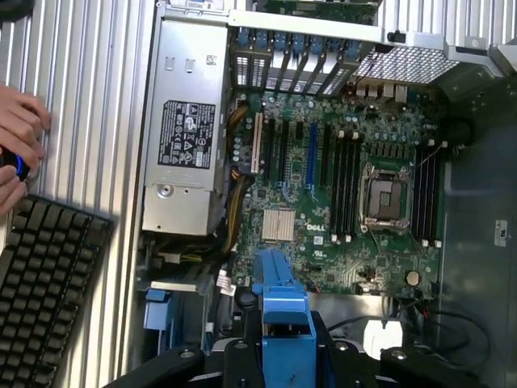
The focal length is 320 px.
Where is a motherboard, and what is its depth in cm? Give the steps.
Position in the image: (347, 186)
Edges: (332, 291), (341, 97)
Span in the image = √((341 − 332)² + (291 − 97)²) = 194 px
Physical span ≈ 28.7 cm
Distance = focal length × physical span ÷ span in the image = 320 × 28.7 ÷ 194 = 47.3 cm
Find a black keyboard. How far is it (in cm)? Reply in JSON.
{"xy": [44, 283], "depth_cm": 43.1}
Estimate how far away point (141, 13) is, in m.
0.476
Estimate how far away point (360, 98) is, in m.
0.471
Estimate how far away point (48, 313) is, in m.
0.426
